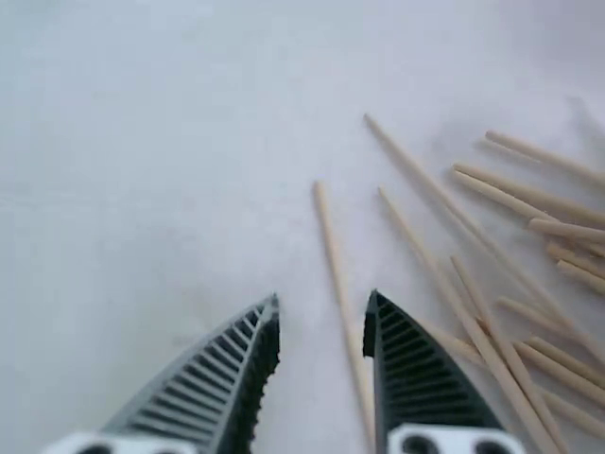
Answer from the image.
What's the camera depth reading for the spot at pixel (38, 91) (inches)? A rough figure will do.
Close to 10 inches.
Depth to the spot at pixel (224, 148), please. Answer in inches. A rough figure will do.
The spot at pixel (224, 148) sits about 9 inches away.
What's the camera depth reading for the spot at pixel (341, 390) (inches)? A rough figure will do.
The camera is 7 inches from the spot at pixel (341, 390).
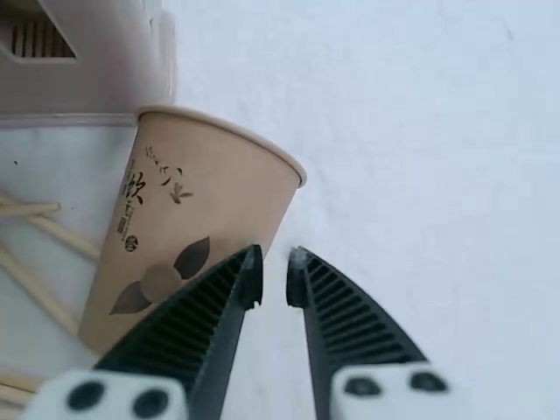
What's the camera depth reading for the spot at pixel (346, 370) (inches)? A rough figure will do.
Close to 3 inches.
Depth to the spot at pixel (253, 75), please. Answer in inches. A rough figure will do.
The spot at pixel (253, 75) sits about 8 inches away.
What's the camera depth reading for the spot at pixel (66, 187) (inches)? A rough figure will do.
The camera is 8 inches from the spot at pixel (66, 187).
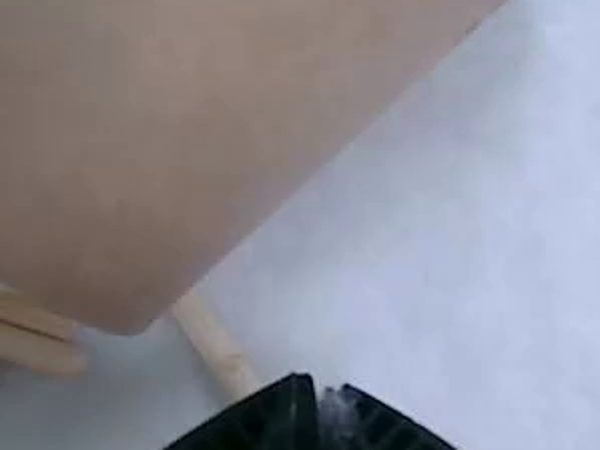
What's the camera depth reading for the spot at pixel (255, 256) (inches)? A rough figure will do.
Close to 6 inches.
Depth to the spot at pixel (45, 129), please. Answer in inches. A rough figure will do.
The spot at pixel (45, 129) sits about 4 inches away.
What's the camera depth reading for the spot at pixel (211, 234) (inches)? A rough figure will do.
The camera is 5 inches from the spot at pixel (211, 234).
